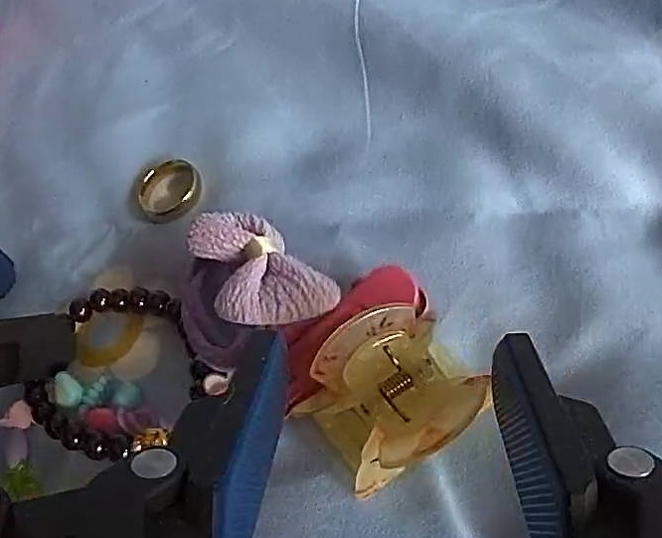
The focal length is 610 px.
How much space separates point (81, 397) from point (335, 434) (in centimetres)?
7.6

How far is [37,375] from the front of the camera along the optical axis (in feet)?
0.526

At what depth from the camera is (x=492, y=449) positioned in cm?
12.8

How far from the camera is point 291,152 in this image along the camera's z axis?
0.195 meters

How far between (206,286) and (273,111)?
0.078 m

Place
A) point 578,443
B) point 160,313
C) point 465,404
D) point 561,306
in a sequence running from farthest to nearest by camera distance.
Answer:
point 160,313
point 561,306
point 465,404
point 578,443

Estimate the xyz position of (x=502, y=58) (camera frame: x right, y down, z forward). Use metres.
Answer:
(0.053, -0.065, 0.178)

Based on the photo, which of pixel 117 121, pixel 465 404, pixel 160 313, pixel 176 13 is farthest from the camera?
pixel 176 13

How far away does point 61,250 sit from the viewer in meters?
0.202

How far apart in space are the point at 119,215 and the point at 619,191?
0.161 metres

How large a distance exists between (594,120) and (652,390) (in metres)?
0.082

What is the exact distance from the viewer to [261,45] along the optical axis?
22.3 centimetres

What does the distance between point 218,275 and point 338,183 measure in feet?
0.166

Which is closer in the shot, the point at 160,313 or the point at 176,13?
the point at 160,313

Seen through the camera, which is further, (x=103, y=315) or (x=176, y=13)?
(x=176, y=13)

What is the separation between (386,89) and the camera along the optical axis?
0.631ft

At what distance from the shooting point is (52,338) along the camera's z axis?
16.0cm

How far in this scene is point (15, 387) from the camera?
17.3 cm

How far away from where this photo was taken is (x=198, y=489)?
0.080m

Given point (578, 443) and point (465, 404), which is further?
point (465, 404)

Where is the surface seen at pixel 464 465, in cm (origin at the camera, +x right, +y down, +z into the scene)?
(2.8, 4.4, 12.8)

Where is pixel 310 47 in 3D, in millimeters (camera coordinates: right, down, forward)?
(-8, -80, 212)

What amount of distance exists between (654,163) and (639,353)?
5.8 centimetres
